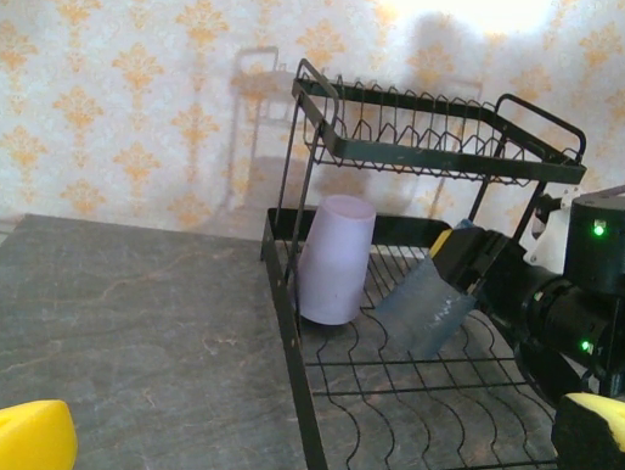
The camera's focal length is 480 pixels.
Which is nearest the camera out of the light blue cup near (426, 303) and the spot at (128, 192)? the light blue cup near (426, 303)
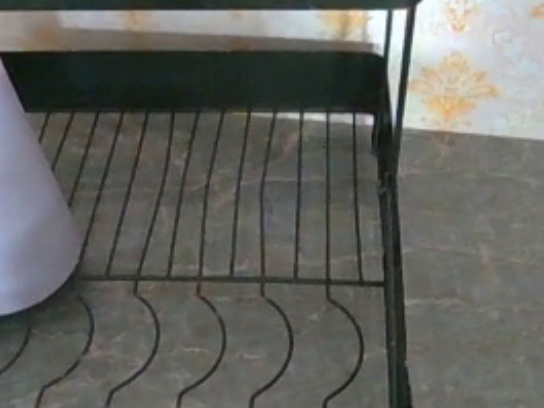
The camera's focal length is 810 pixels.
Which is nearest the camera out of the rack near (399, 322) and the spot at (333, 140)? the rack near (399, 322)
